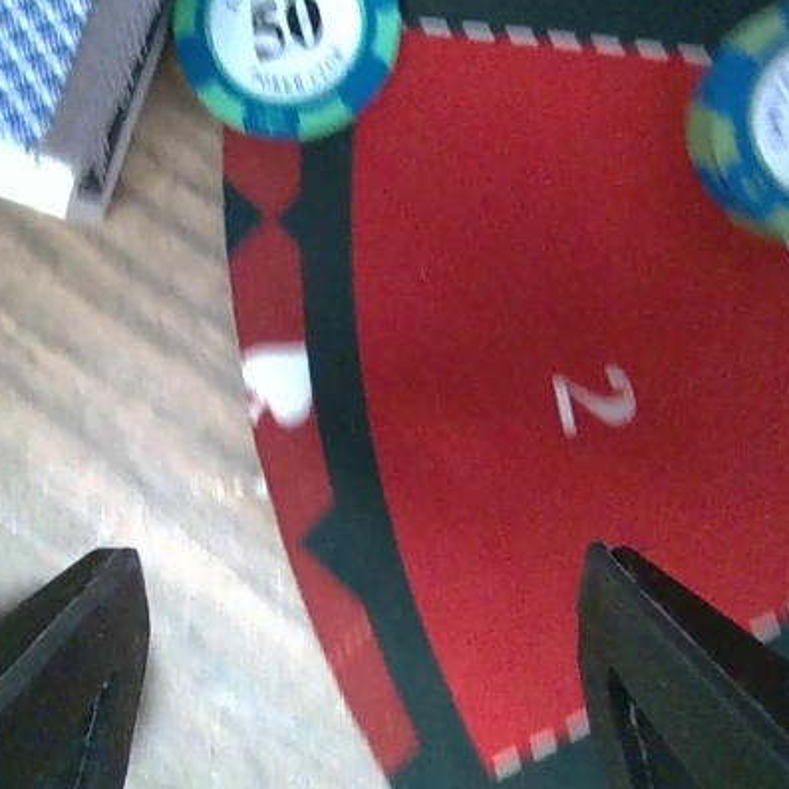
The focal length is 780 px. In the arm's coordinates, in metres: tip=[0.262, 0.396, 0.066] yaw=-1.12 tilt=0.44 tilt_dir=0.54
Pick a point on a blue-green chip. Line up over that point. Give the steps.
Blue-green chip: pixel (287, 6)
Spot straight below the gripper: (369, 503)
Offset right in the picture ≈ -0.015 m
Offset up in the picture ≈ 0.088 m
Picture right, in the arm's axes = (cos(yaw), sin(yaw)) = (cos(-1.12), sin(-1.12)) = (0.436, -0.900)
Picture up, in the arm's axes = (-sin(yaw), cos(yaw)) = (0.900, 0.436)
Move = offset right × picture right + offset up × picture up = -0.015 × (0.436, -0.900) + 0.088 × (0.900, 0.436) = (0.073, 0.052) m
New position = tip + move = (0.262, 0.396) + (0.073, 0.052) = (0.335, 0.448) m
Length of the move = √(0.073² + 0.052²) = 0.090 m
Lined up before moving (within 0.02 m)? 0.090 ≥ 0.02, so no
